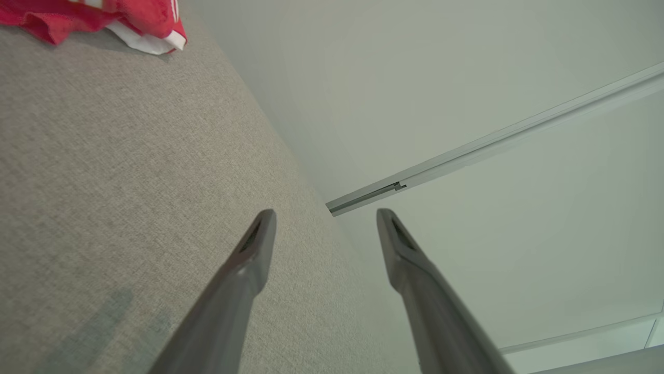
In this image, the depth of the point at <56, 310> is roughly 106 mm.
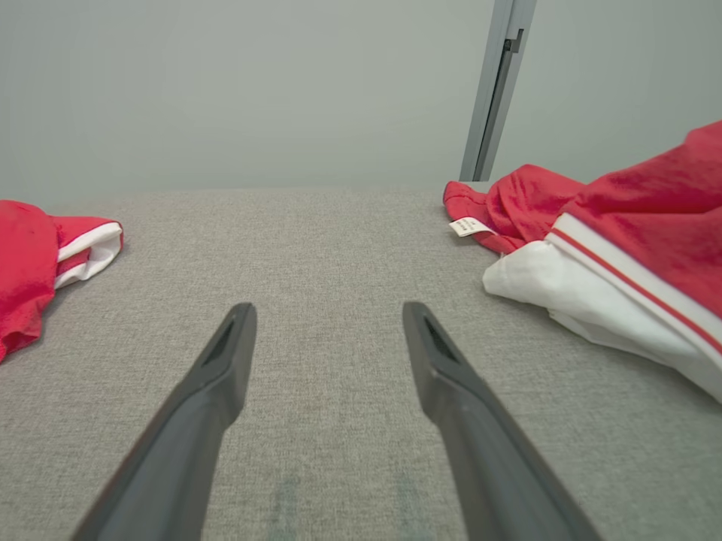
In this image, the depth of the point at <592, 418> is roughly 178 mm.
